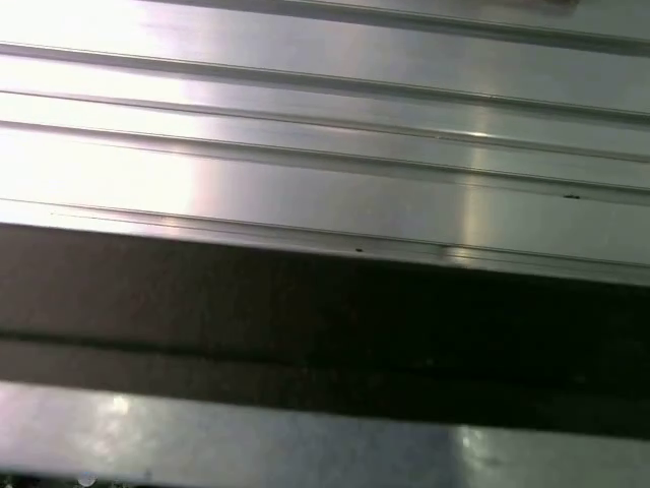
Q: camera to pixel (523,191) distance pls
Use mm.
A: Somewhere near 209 mm.
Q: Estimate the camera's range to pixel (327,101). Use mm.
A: The depth is 208 mm.
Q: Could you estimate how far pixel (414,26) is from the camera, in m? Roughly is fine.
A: I'd estimate 0.21 m.
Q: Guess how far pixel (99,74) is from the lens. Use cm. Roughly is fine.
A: Approximately 21 cm.
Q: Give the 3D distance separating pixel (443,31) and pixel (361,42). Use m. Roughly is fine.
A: roughly 0.04 m
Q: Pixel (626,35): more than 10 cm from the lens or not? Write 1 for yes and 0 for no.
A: 1
